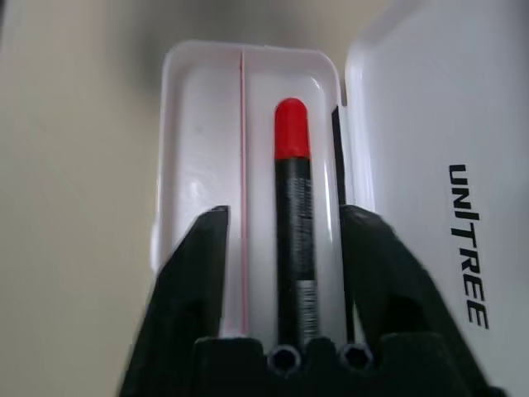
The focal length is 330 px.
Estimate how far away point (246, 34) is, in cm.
17.7
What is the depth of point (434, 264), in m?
0.118
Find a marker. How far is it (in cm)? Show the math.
Pixel: (296, 272)
Edge pixels: (277, 223), (313, 222)
Size in the image = √((313 - 277)² + (223 - 222)²) = 36 px
Real size ≈ 1.6 cm
Distance from the camera = focal length × real size / size in the image = 330 × 1.6 / 36 = 14.7 cm
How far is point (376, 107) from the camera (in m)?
0.151
